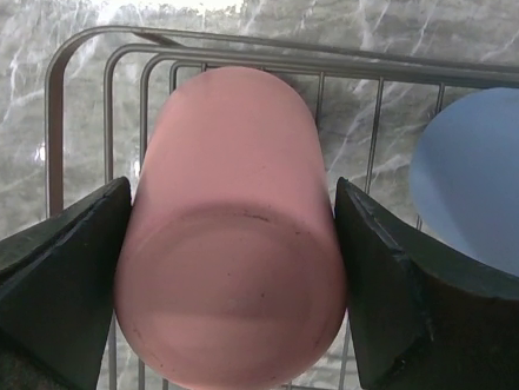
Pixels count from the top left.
The blue cup at pixel (512,172) left of the gripper? Yes or no?
=> No.
Given the gripper's current pointing direction, how far ahead of the fingertips is the blue cup at pixel (512,172), in mm? Tell me briefly.
=> Estimated 11 mm.
how far from the pink cup at pixel (232,284) are the gripper tips right now
In mm, please. Tell me briefly.
=> 40 mm from the fingertips.
